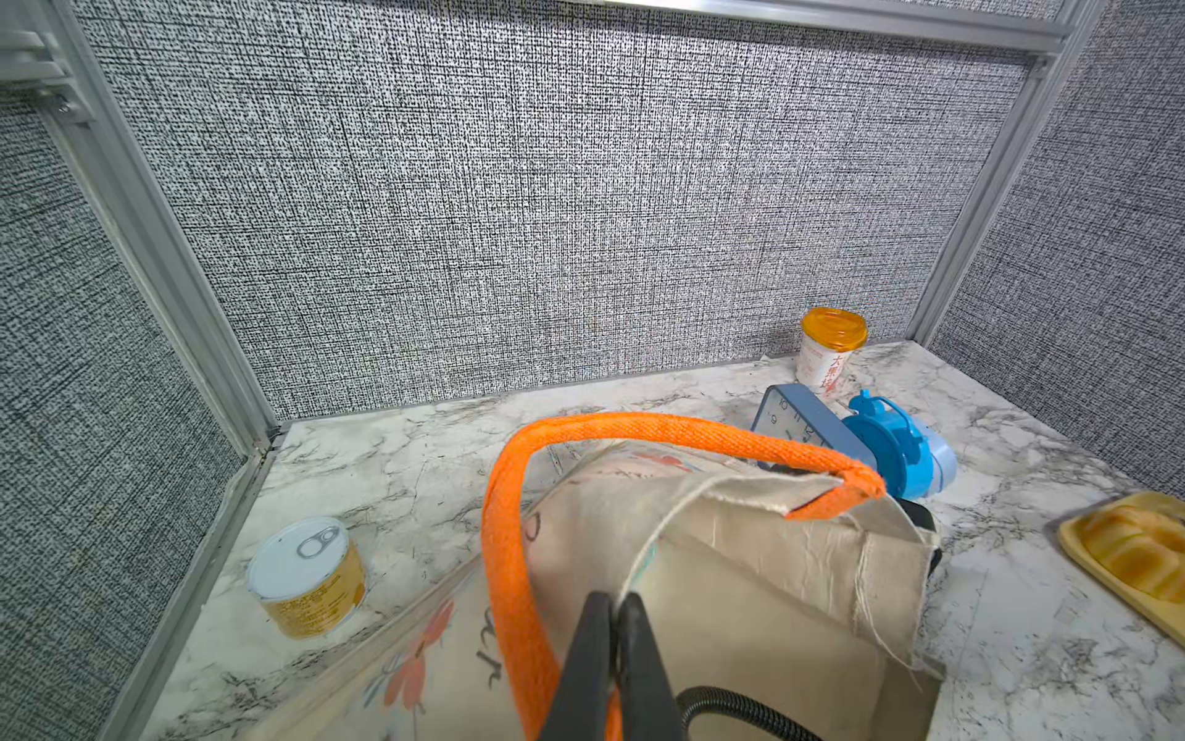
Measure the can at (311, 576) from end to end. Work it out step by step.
Physical size ~ 9.1 cm
Edge pixels: (278, 533), (344, 618)
Size in the image = sqrt((344 - 278)**2 + (618 - 533)**2) = 108 px
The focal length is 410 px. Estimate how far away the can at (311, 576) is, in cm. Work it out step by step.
Depth = focal length * physical size / size in the image = 410 * 9.1 / 108 = 34.5 cm
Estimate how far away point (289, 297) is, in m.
0.517
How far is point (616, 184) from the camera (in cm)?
56.4
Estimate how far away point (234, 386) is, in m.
0.527
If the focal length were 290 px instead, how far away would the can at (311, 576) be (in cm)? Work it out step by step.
Depth = focal length * physical size / size in the image = 290 * 9.1 / 108 = 24.4 cm
